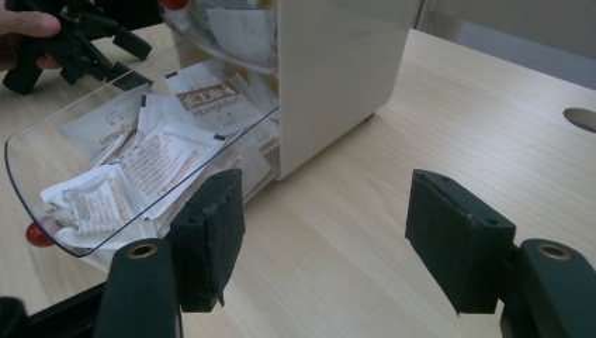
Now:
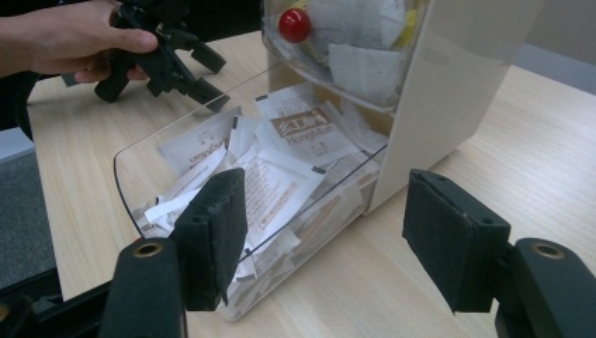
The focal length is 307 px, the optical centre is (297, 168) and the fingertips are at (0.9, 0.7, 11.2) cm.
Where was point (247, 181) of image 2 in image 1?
[145, 152]
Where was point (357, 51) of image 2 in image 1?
[230, 13]
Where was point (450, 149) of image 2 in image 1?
[367, 114]
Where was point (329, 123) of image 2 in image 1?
[237, 94]
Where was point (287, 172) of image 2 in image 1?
[189, 142]
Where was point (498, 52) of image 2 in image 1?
[388, 15]
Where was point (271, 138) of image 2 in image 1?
[177, 112]
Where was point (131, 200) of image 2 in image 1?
[26, 183]
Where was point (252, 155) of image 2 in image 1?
[158, 130]
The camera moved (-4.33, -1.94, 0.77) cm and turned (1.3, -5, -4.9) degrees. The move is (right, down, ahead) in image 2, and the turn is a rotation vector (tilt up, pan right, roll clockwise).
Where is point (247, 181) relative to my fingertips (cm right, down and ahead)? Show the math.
Match in image 1: (145, 152)
Lens distortion: small
Corrected for the turn = (145, 152) rotated by (-1.3, 5, 4.9) degrees = (179, 148)
Shift in x = 179 - 247 = -68 px
Pixels from centre = 179 - 297 = -118 px
Depth = (focal length * move right - pixels from centre * move ahead) / shift = (307 * (-4.33) - (-118) * 0.77) / (-68) = (-1329.31 - (-90.86)) / (-68) = -1238.45 / (-68) = 18.2 cm
Right of the camera = (x - centre x) * depth / focal length = (247 - 297) * 18.2 / 307 = -3.0 cm
Down from the camera = (y - centre y) * depth / focal length = (181 - 168) * 18.2 / 307 = 0.8 cm
Offset = (right, down, depth) - fingertips = (-3.0, 0.8, 18.2) - (0.9, 0.7, 11.2) = (-3.9, 0.1, 7.0) cm
Would closing now pinch that exact spot? no
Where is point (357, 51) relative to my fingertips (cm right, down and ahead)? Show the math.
Match in image 1: (230, 13)
Lens distortion: small
Corrected for the turn = (230, 13) rotated by (-1.3, 5, 4.9) degrees = (271, 20)
Shift in x = 271 - 357 = -86 px
Pixels from centre = 271 - 297 = -26 px
Depth = (focal length * move right - pixels from centre * move ahead) / shift = (307 * (-4.33) - (-26) * 0.77) / (-86) = (-1329.31 - (-20.02)) / (-86) = -1309.29 / (-86) = 15.2 cm
Right of the camera = (x - centre x) * depth / focal length = (357 - 297) * 15.2 / 307 = 3.0 cm
Down from the camera = (y - centre y) * depth / focal length = (51 - 168) * 15.2 / 307 = -5.8 cm
Offset = (right, down, depth) - fingertips = (3.0, -5.8, 15.2) - (0.9, 0.7, 11.2) = (2.1, -6.5, 4.0) cm
Would closing now pinch that exact spot? no
